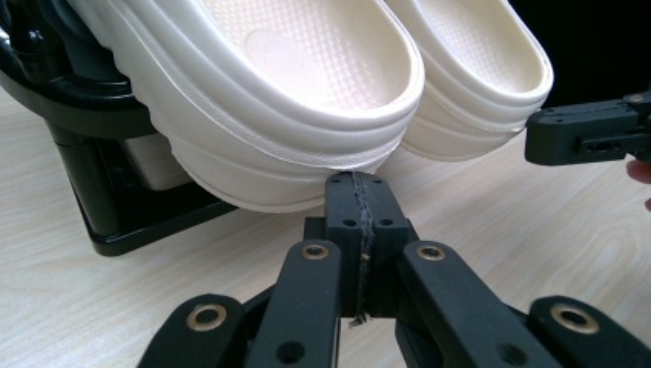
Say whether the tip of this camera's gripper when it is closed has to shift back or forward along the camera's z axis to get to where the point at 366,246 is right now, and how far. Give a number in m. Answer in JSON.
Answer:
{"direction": "back", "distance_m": 0.033}

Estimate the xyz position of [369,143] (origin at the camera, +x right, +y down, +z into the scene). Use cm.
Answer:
(1.4, -1.3, 10.4)

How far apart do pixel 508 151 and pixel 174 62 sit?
36.1 cm

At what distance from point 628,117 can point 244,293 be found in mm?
211

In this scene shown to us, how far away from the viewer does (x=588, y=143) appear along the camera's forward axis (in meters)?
0.150

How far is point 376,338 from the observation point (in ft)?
0.613

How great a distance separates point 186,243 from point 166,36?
0.149 meters

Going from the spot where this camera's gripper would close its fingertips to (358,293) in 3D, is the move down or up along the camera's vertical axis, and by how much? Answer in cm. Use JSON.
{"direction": "down", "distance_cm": 1.9}

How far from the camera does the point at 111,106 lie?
0.441 feet

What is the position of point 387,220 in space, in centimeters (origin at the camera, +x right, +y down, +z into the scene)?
(1.5, 0.9, 8.2)

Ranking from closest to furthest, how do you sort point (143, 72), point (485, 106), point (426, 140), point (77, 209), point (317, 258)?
point (317, 258) < point (143, 72) < point (485, 106) < point (426, 140) < point (77, 209)

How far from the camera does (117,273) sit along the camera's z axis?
0.190 metres

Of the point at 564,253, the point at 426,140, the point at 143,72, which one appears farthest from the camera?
the point at 564,253

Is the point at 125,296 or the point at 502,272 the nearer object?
the point at 125,296

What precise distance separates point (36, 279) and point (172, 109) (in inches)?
5.93

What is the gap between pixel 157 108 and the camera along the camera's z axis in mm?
114

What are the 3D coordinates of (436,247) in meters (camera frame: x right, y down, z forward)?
(0.025, 0.014, 0.075)

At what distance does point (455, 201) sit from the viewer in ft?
0.939

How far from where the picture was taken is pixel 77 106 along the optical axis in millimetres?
131

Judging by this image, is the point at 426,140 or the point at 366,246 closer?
the point at 366,246

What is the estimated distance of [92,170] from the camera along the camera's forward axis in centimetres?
16.2

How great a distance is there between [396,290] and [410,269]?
1.3 cm

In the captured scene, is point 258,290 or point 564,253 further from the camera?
point 564,253

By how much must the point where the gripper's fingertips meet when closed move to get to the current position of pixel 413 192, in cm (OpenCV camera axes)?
(6.6, 0.0, 17.3)

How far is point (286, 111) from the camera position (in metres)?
0.086

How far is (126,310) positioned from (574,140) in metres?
0.239

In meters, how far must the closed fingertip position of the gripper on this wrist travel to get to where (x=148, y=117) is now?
0.097
